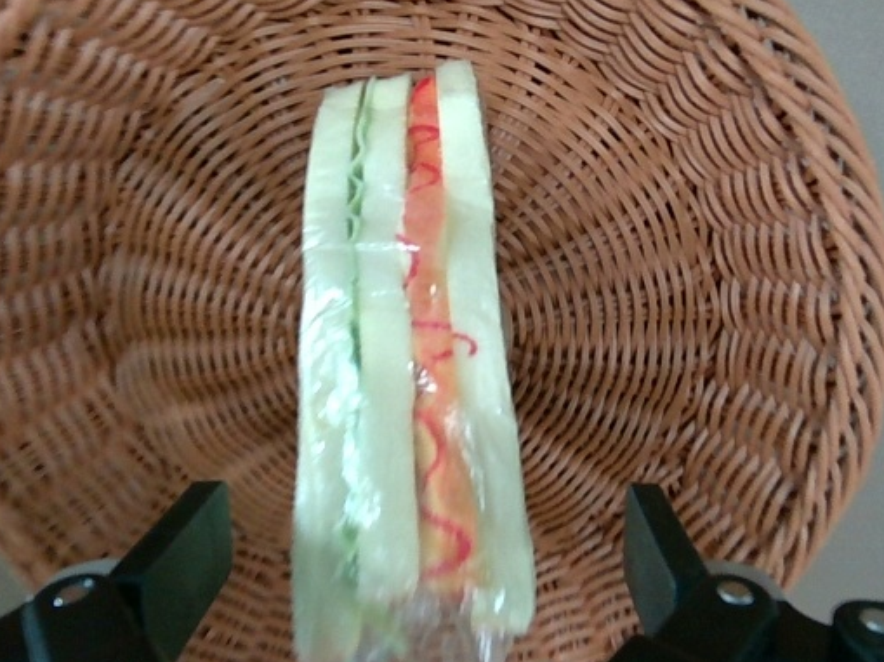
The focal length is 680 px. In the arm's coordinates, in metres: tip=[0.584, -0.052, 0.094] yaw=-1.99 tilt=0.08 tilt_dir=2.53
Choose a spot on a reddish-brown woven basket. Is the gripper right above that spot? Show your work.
Reddish-brown woven basket: pixel (695, 252)
Spot straight below the gripper: (432, 494)
Gap right in the image ≈ 0.086 m
Gap up in the image ≈ 0.041 m
Image right, in the arm's axes = (cos(yaw), sin(yaw)) = (cos(-1.99), sin(-1.99)) = (-0.407, -0.913)
Image up, in the arm's axes = (-sin(yaw), cos(yaw)) = (0.913, -0.407)
Move = gap right * image right + gap up * image up = 0.086 * (-0.407, -0.913) + 0.041 * (0.913, -0.407) = (0.002, -0.095) m
Target = tip + move = (0.584, -0.052) + (0.002, -0.095) = (0.586, -0.147) m
Distance to move = sqrt(0.002^2 + (-0.095)^2) = 0.095 m
Lined up (within 0.02 m)? 0.095 >= 0.02, so no
